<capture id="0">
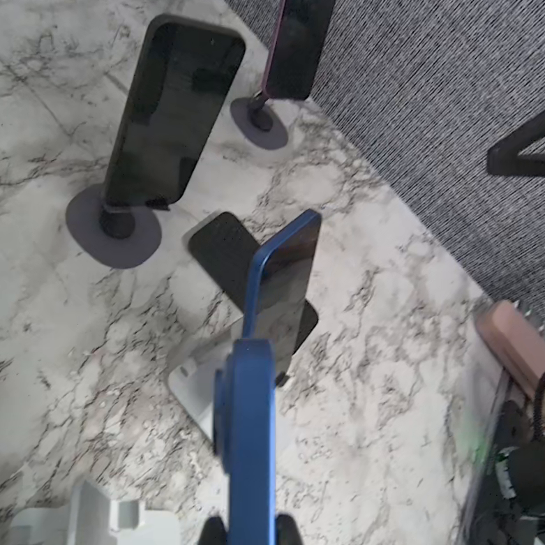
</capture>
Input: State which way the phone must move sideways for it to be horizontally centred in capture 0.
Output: right
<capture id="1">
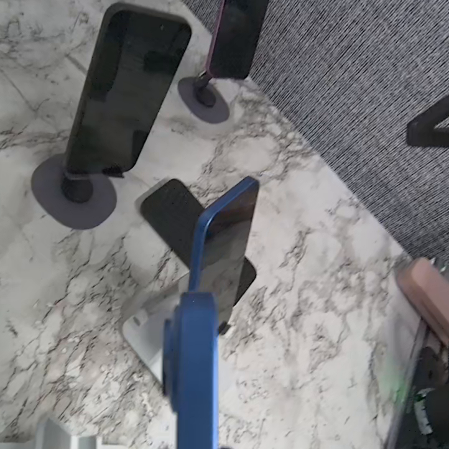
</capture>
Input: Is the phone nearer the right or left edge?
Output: left
